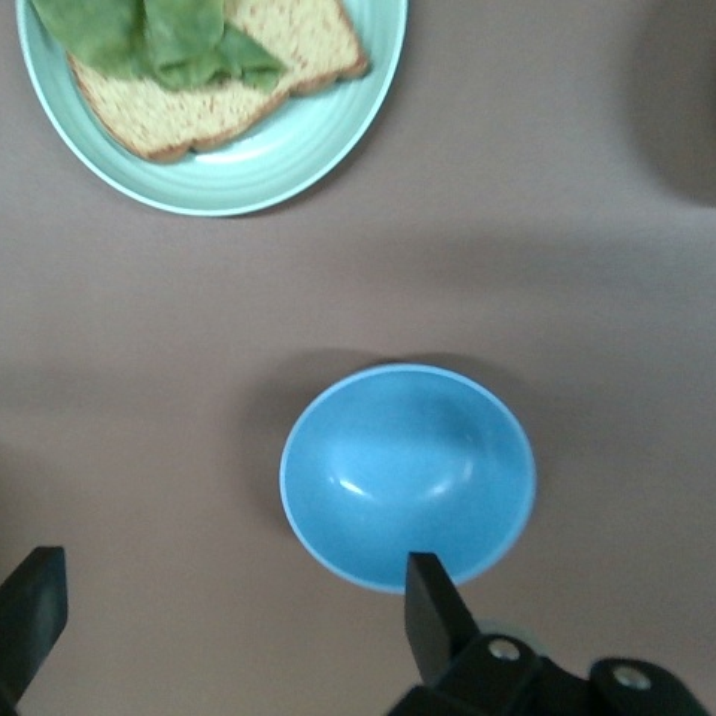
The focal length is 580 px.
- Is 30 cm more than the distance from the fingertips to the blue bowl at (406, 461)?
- Yes.
